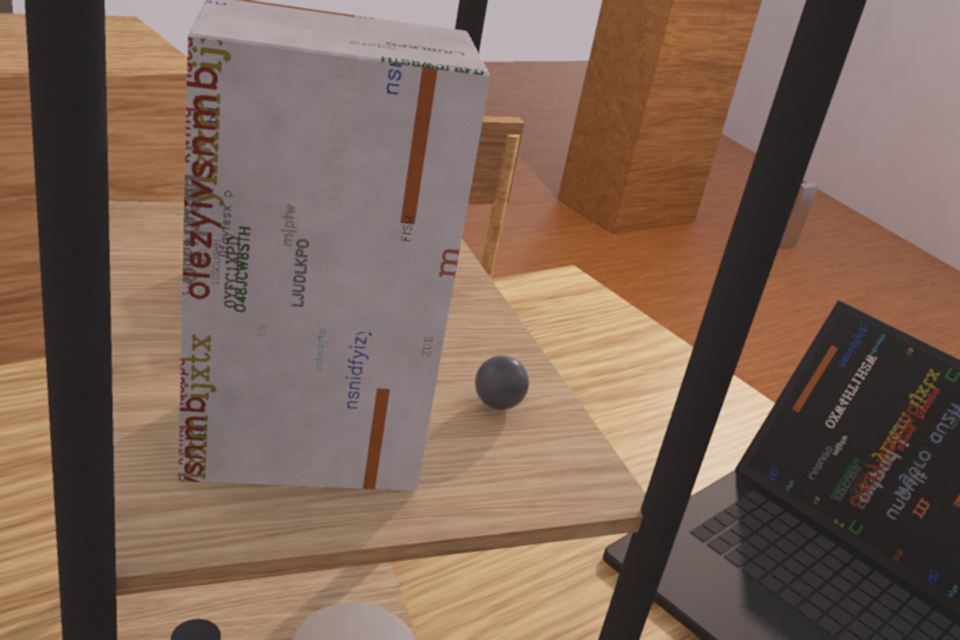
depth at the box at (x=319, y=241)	0.323 m
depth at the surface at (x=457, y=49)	0.324 m
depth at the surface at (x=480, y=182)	1.890 m
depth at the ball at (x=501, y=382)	0.431 m
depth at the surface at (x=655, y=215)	3.786 m
